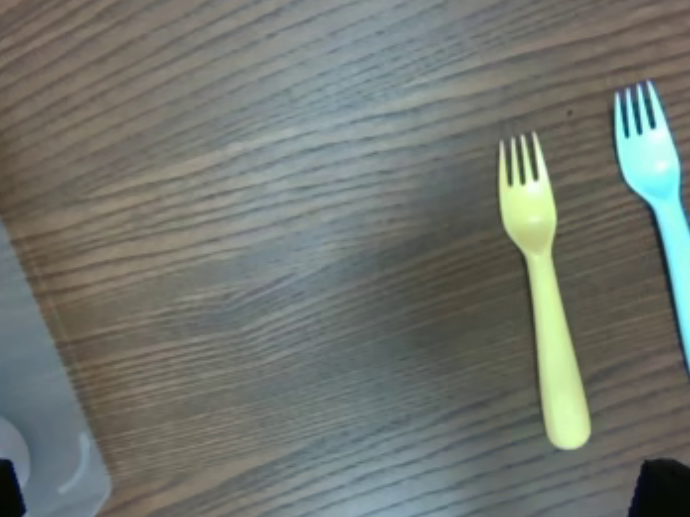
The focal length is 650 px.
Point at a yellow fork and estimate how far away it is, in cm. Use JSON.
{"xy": [526, 195], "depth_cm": 30.9}
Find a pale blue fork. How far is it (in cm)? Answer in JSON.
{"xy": [645, 141], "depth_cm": 29.7}
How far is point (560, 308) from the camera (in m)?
0.315
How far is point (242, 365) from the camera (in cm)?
34.7
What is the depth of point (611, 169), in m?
0.309
